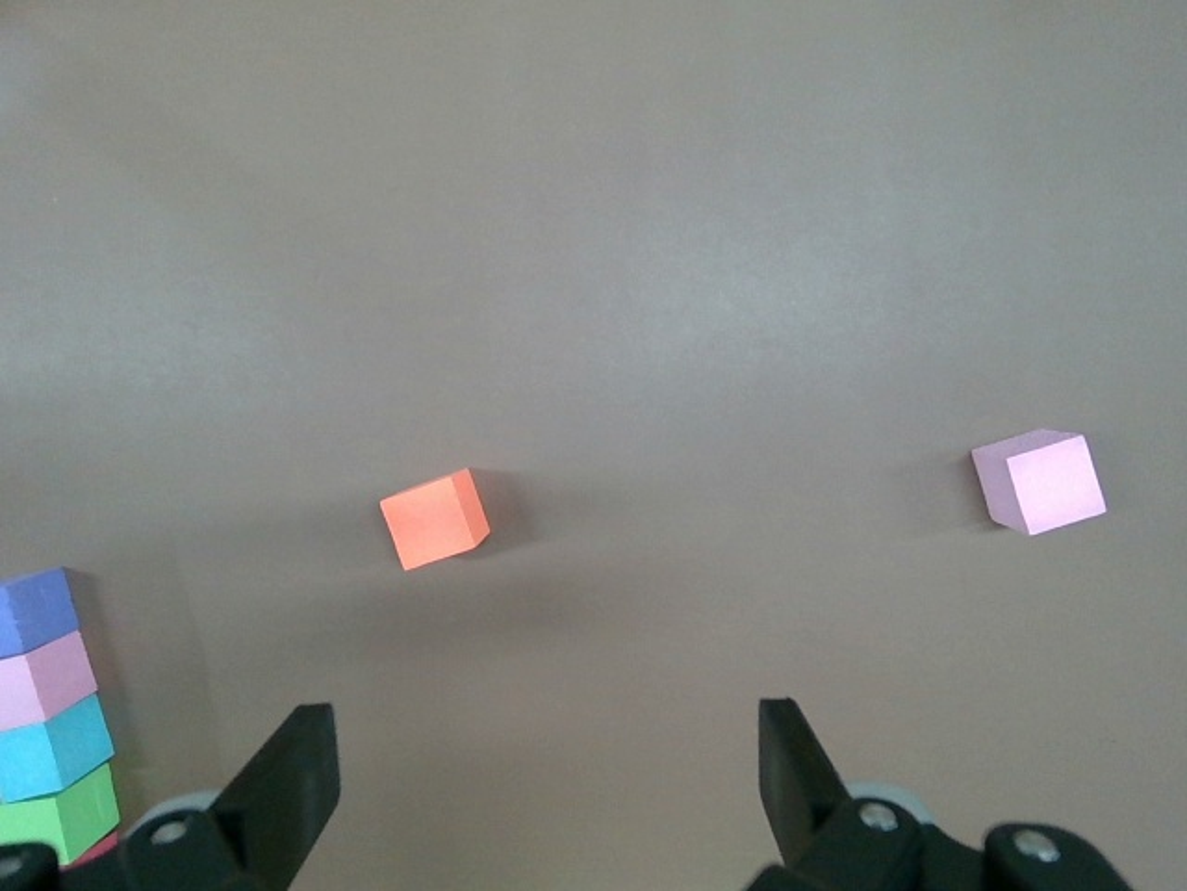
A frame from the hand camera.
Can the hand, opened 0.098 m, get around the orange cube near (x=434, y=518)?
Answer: yes
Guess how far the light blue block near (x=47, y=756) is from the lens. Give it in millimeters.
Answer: Somewhere near 605 mm.
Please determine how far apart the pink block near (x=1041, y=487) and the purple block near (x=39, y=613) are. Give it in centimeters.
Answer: Approximately 82.9 cm.
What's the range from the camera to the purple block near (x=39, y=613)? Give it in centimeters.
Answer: Close to 62.0 cm.
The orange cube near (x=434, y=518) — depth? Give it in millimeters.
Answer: About 561 mm.
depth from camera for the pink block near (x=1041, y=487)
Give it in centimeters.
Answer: Roughly 52.8 cm.
